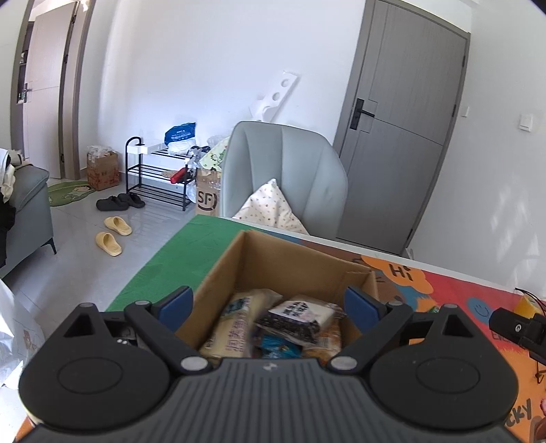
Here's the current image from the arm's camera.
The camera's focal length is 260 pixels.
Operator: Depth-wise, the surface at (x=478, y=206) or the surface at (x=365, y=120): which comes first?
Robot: the surface at (x=478, y=206)
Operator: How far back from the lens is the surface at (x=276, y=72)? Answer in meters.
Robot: It's 1.58 m away.
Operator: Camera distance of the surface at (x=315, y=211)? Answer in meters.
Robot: 0.92 m.
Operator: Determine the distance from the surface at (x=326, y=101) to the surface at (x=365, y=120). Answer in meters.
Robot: 0.31 m
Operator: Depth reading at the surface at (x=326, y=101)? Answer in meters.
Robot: It's roughly 1.61 m from the lens.
